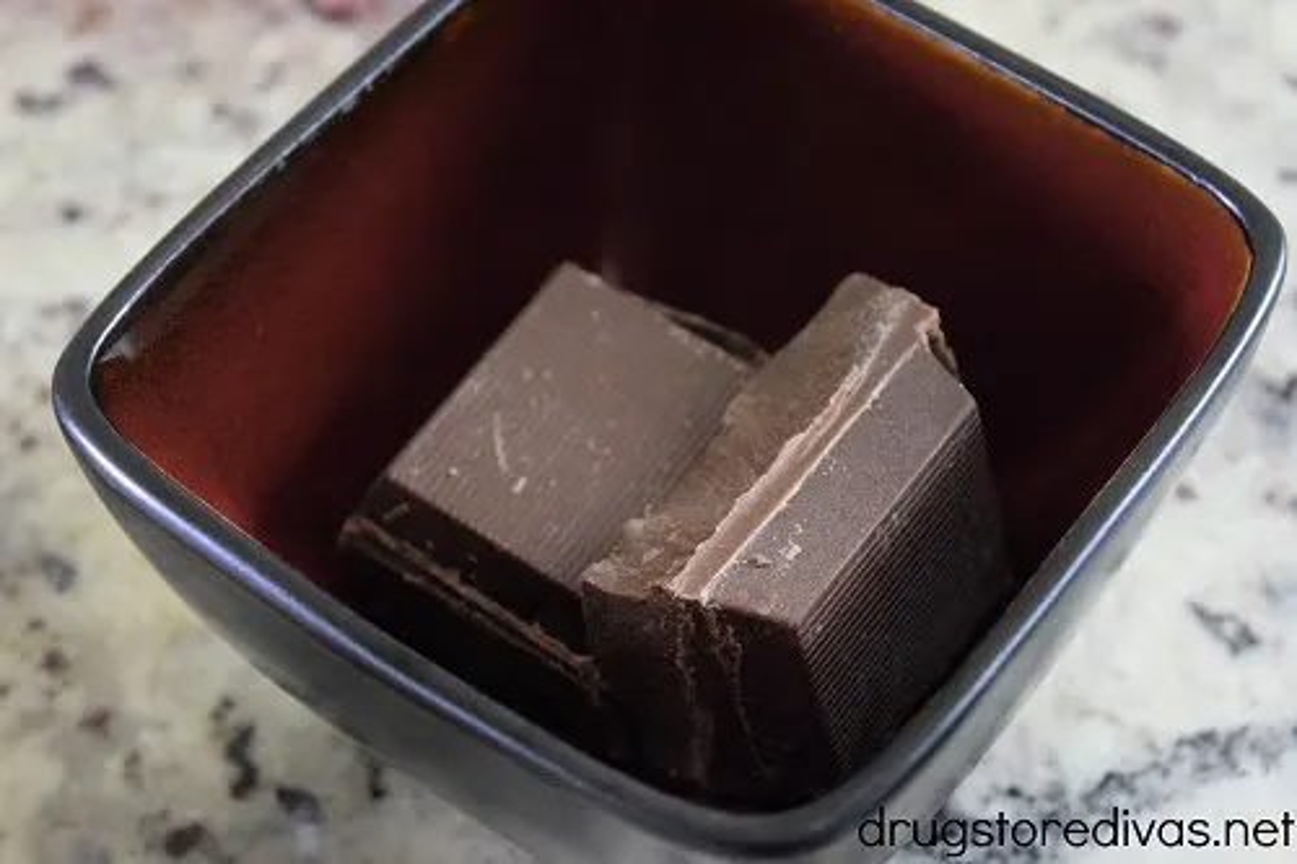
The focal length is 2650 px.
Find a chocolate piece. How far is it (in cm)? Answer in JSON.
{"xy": [808, 561], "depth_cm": 19.5}
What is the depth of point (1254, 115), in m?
0.268
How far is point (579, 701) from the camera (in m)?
0.214
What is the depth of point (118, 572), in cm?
23.6
